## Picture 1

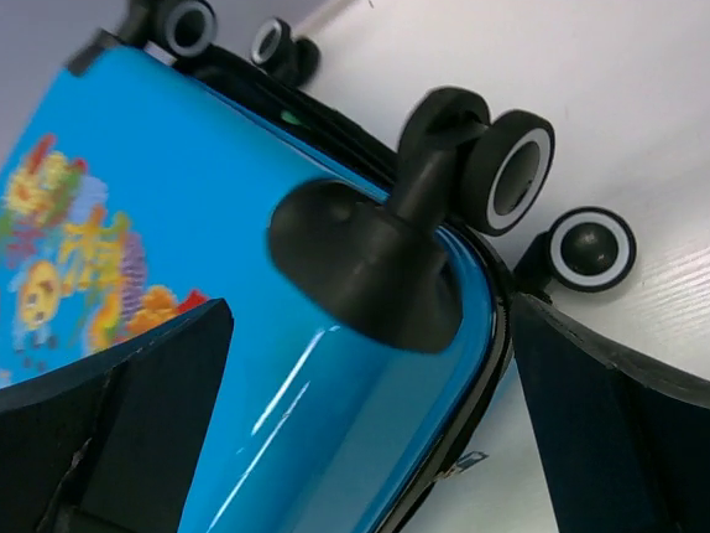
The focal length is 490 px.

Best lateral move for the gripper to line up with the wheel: right.
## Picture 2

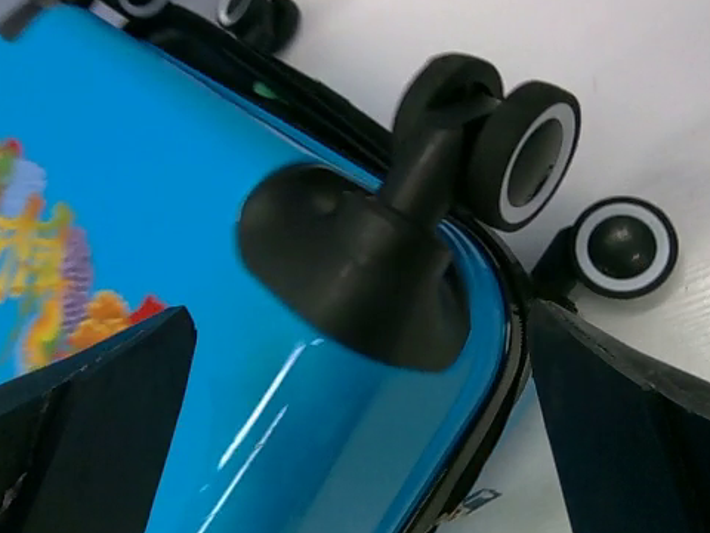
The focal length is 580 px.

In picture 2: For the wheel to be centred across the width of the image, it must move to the left.
